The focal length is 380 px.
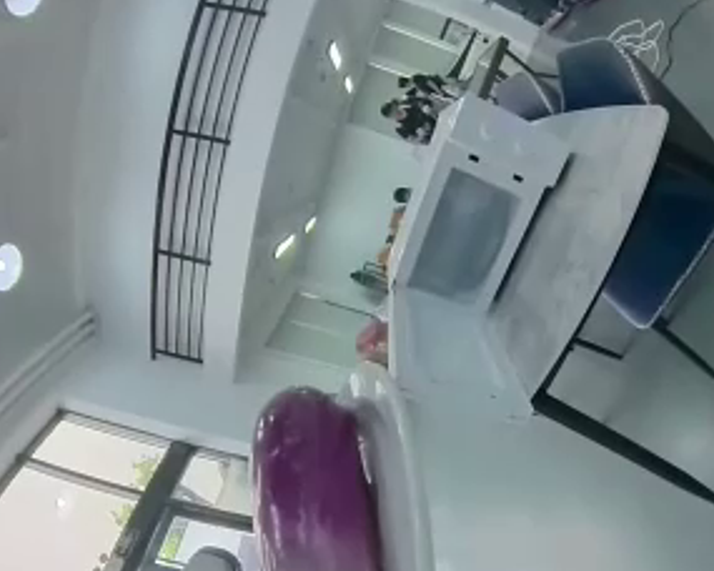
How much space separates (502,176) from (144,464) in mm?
4946

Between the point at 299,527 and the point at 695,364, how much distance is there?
130.5 centimetres

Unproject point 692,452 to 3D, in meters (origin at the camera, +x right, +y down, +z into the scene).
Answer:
(0.957, 0.420, 0.746)

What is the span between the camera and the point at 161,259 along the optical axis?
194.18 inches

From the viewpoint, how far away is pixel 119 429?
4.371m

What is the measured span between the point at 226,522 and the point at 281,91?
15.492 ft

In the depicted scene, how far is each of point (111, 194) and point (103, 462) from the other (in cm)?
322.4

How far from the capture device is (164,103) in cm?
432.9

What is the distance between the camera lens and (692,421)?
794 millimetres

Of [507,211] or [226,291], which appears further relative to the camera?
[226,291]

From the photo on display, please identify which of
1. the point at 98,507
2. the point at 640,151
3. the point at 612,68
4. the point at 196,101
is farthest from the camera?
the point at 196,101

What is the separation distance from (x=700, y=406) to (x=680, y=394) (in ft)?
0.308

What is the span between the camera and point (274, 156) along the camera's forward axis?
4637 millimetres

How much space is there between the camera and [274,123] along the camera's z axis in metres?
4.399

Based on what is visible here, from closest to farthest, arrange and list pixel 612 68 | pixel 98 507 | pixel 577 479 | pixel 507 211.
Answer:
1. pixel 612 68
2. pixel 507 211
3. pixel 577 479
4. pixel 98 507

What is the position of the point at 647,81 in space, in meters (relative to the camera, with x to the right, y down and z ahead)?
(0.469, -0.393, 0.542)

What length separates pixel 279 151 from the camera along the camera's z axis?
4737 millimetres

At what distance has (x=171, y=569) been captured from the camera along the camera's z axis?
298.3 centimetres

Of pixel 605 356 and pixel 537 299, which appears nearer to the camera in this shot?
pixel 537 299

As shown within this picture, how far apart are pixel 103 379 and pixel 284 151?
12.053ft

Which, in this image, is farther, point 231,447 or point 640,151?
point 231,447

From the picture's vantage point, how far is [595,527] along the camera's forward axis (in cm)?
96.0

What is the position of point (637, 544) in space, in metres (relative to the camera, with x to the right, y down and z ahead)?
(0.847, 0.747, 0.760)
